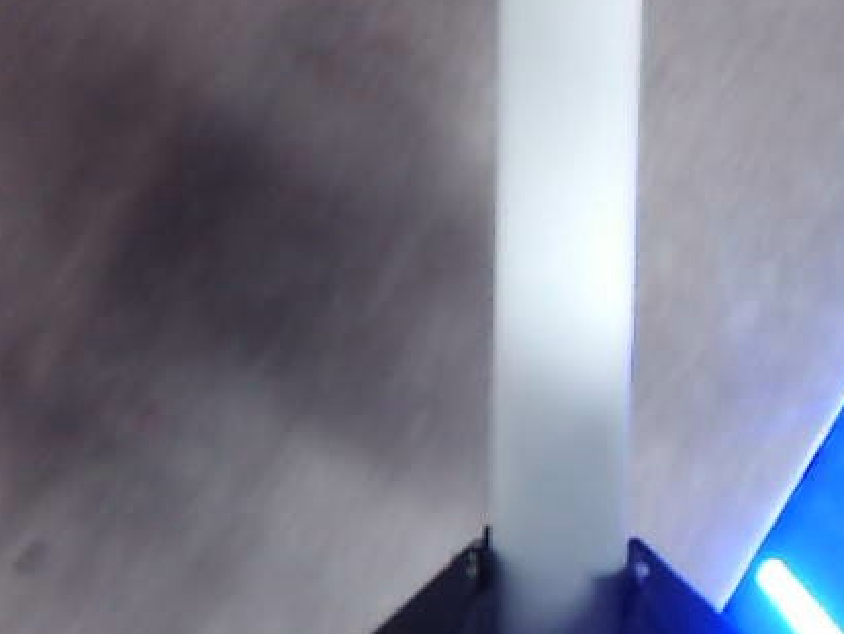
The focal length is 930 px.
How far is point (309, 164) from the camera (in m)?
0.230
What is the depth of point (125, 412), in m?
0.228
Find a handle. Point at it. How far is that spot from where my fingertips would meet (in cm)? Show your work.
Where the fingertips would meet: at (557, 571), depth ≈ 13.3 cm
Handle: at (563, 301), depth ≈ 10.8 cm
Forward = object depth − fingertip depth = 10.8 − 13.3 = -2.5 cm
Right of the fingertips ≈ 0.1 cm
Down from the fingertips ≈ -3.6 cm
Total distance = √(forward² + right² + down²) = √((-2.5)² + 0.1² + (-3.6)²) = 4.4 cm
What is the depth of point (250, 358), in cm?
22.9
